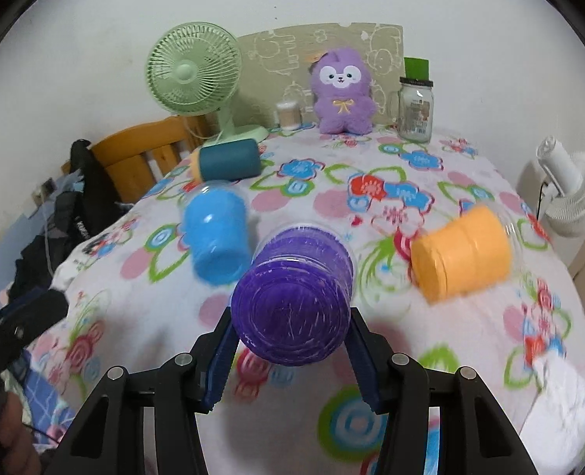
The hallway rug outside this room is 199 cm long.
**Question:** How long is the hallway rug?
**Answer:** 199 cm

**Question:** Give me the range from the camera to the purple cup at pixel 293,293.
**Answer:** approx. 93 millimeters

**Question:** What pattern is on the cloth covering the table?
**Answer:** It has a colourful pattern of flowers and leaves.

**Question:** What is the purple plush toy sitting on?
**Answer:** the table

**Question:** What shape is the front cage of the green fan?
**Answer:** The front cage of the fan is round.

